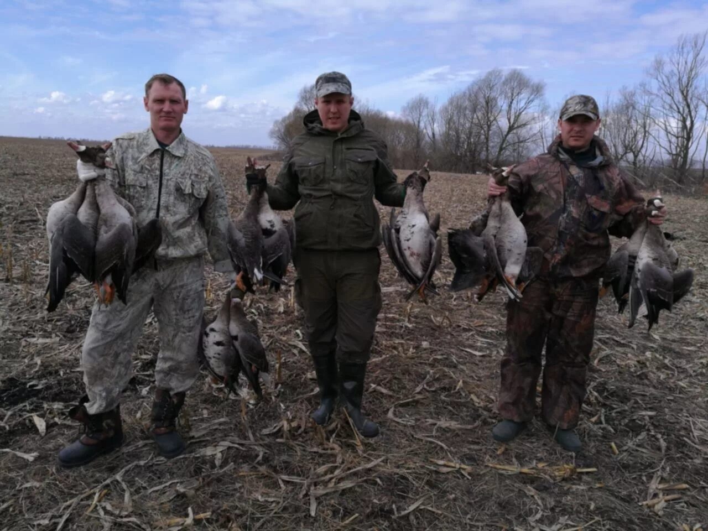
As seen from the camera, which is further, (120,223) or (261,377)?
(261,377)

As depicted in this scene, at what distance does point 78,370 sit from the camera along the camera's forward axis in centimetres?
504

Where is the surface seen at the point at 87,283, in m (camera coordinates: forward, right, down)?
(7.15, -3.96, 0.27)

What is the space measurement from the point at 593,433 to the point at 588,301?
134 centimetres

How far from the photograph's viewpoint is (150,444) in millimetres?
4070

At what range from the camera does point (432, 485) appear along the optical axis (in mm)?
3758

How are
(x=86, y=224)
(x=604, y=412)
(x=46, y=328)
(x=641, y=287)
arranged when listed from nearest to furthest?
(x=86, y=224) → (x=641, y=287) → (x=604, y=412) → (x=46, y=328)

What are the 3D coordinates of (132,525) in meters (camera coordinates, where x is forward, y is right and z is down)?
(3.28, -1.51, 1.77)

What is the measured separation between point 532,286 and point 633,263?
0.80m

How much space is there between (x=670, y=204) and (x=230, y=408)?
2417 cm

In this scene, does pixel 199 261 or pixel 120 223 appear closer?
pixel 120 223

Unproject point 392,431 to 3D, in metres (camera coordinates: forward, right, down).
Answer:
(4.43, 0.36, 1.52)

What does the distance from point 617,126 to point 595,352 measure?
49259 millimetres

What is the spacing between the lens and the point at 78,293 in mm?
6840

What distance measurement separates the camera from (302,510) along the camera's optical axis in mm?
3461

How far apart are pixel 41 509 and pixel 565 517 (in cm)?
370

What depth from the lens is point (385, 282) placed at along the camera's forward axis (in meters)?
8.38

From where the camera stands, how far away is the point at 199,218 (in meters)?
3.94

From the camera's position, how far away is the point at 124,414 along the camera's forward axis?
4.43m

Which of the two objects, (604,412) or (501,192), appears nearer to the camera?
(501,192)

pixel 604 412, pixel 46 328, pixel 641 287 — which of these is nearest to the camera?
pixel 641 287

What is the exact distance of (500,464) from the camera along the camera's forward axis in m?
3.98

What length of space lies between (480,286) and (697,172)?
46136mm
